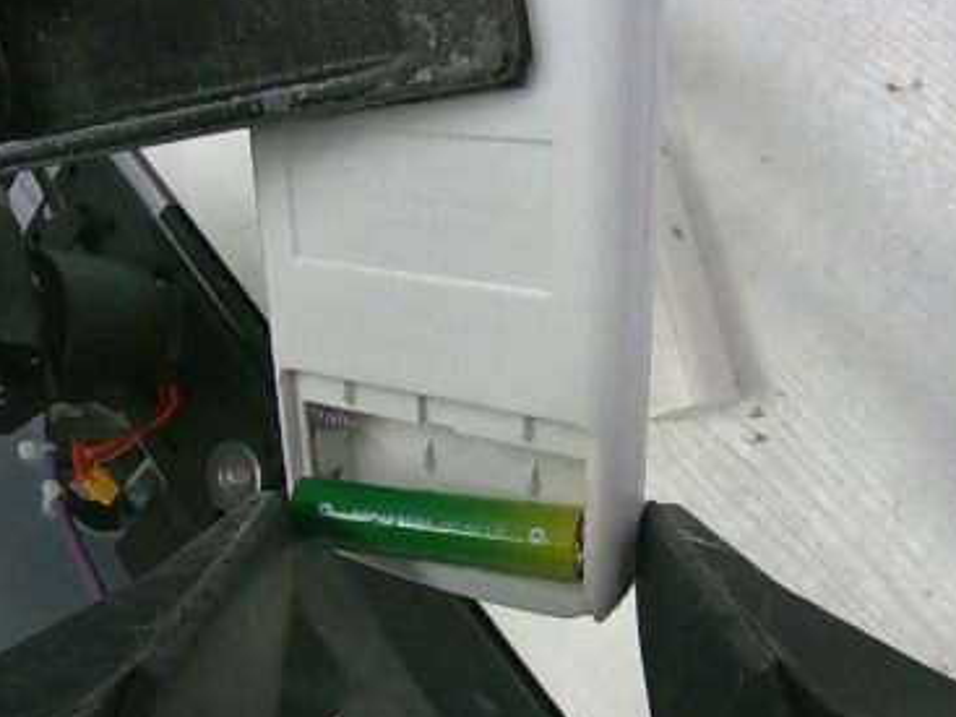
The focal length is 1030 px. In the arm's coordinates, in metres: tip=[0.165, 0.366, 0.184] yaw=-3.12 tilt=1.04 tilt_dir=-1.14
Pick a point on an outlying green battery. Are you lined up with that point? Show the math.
Outlying green battery: pixel (509, 538)
Where the gripper would land if lowered straight down: (464, 521)
Gap right in the image: about 0.012 m
Gap up in the image: about -0.001 m
Image right, in the arm's axes = (cos(yaw), sin(yaw)) = (cos(-3.12), sin(-3.12)) = (-1.000, -0.022)
Image up, in the arm's axes = (-sin(yaw), cos(yaw)) = (0.022, -1.000)
Move = gap right * image right + gap up * image up = 0.012 * (-1.000, -0.022) + (-0.001) * (0.022, -1.000) = (-0.012, 0.001) m
Target = tip + move = (0.165, 0.366) + (-0.012, 0.001) = (0.153, 0.367) m
Distance to move = sqrt((-0.012)^2 + 0.001^2) = 0.012 m
Lined up (within 0.02 m)? 0.012 < 0.02, so yes
